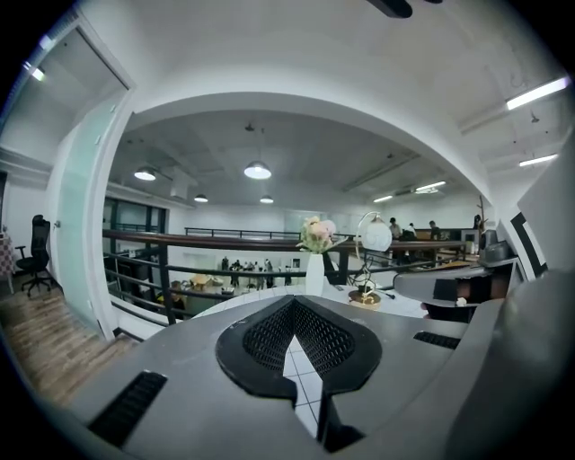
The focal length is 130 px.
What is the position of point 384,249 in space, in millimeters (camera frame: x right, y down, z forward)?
(380, 81, 494)

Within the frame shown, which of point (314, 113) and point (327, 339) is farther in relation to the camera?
point (314, 113)

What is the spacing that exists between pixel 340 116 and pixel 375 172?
3.796 metres

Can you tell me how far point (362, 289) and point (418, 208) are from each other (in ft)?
19.449

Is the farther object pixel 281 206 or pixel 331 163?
pixel 281 206

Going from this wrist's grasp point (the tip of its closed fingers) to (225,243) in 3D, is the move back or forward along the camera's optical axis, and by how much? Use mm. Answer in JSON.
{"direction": "forward", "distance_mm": 692}

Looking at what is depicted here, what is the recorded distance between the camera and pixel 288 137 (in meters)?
2.729

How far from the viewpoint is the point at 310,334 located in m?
0.079

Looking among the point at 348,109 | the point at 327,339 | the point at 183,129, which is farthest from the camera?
the point at 183,129

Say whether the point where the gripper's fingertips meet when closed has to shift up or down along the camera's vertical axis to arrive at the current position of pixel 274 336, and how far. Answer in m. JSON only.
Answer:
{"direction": "down", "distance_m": 0.018}

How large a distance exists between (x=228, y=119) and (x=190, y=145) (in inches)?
55.33

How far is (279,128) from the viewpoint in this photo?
241.9 cm

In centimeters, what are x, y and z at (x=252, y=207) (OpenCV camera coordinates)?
(-154.2, -84.8, 520.6)

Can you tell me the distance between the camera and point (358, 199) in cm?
554.2

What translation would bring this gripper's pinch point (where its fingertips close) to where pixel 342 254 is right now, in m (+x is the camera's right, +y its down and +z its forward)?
(0.363, 0.129, 0.830)

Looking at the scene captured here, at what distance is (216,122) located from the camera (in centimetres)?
207.6

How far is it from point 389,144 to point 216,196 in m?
5.760

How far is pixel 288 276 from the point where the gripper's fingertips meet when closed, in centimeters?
81.6

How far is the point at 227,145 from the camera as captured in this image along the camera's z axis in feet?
9.382

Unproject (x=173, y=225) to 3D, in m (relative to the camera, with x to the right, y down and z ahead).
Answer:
(-4.751, -0.144, 4.524)

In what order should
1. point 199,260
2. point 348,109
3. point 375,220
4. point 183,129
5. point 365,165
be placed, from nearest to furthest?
1. point 375,220
2. point 348,109
3. point 183,129
4. point 365,165
5. point 199,260

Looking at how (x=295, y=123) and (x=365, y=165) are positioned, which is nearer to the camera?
(x=295, y=123)

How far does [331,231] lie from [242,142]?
3.328 metres

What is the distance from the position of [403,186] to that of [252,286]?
7148 millimetres

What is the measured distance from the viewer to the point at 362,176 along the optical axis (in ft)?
14.266

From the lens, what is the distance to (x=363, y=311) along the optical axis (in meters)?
0.069

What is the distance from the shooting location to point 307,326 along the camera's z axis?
0.271 ft
